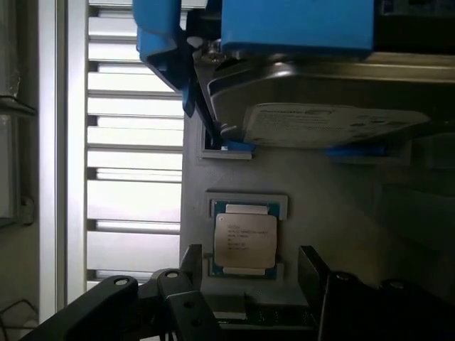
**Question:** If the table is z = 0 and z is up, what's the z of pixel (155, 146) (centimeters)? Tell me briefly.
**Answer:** Relative to the table, the height of pixel (155, 146) is 0.0 cm.

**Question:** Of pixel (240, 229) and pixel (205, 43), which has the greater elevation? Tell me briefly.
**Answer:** Of pixel (240, 229) and pixel (205, 43), pixel (205, 43) is higher.

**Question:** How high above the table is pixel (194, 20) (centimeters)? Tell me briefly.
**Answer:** Relative to the table, the height of pixel (194, 20) is 15.3 cm.

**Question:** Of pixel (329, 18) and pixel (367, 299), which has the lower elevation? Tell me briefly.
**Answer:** Of pixel (329, 18) and pixel (367, 299), pixel (367, 299) is lower.

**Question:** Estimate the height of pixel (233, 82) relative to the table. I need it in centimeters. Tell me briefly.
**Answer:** Measured up from the table, pixel (233, 82) is at 13.9 cm.

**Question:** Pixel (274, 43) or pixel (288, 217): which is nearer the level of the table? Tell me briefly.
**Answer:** Of pixel (274, 43) and pixel (288, 217), pixel (288, 217) is lower.

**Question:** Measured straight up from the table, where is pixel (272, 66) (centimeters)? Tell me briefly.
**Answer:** Relative to the table, the height of pixel (272, 66) is 14.6 cm.

